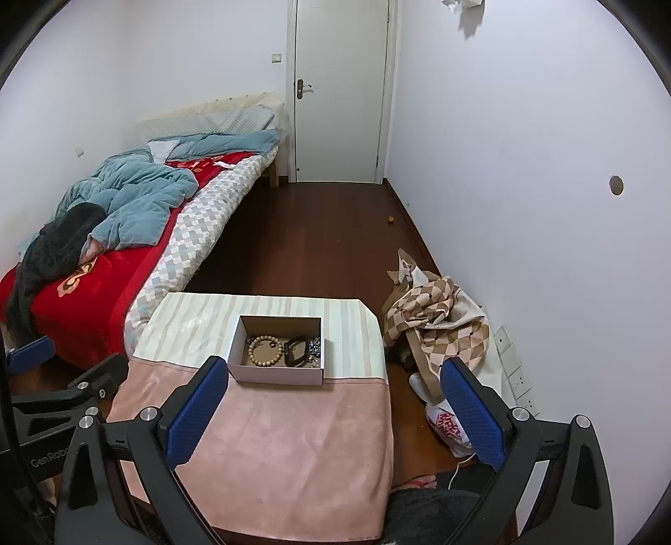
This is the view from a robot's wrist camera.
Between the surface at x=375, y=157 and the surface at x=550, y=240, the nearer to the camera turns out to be the surface at x=550, y=240.
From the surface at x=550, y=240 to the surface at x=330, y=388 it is 70.0 cm.
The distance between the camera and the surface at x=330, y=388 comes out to 47.5 cm.
